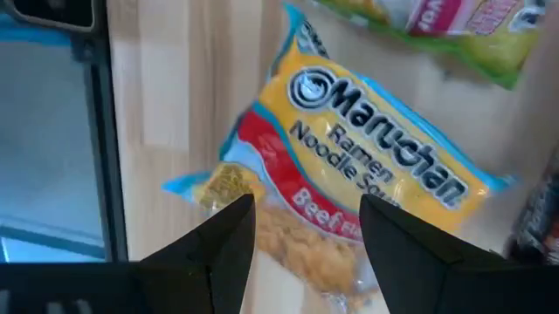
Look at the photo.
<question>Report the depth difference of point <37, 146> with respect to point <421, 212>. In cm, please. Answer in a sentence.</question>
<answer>Point <37, 146> is 8 cm farther back.</answer>
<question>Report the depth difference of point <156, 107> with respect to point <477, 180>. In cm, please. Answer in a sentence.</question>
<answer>Point <156, 107> is 6 cm farther back.</answer>
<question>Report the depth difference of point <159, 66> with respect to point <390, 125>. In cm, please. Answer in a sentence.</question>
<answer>Point <159, 66> is 5 cm farther back.</answer>
